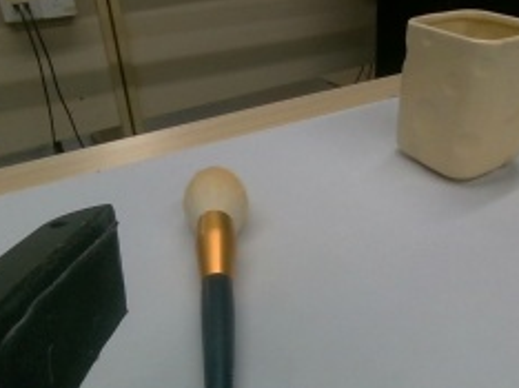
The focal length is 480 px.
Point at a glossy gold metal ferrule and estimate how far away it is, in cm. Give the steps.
Location: (214, 229)
Opposite edges: (198, 243), (233, 243)
Apparent span = 233 - 198 = 35 px
True span ≈ 2.0 cm
Distance = focal length · true span / apparent span = 480 · 2.0 / 35 = 27.4 cm
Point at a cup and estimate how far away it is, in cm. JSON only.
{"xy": [477, 52], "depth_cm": 31.1}
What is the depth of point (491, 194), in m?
0.355
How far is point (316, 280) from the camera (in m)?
0.278
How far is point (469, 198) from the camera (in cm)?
35.0
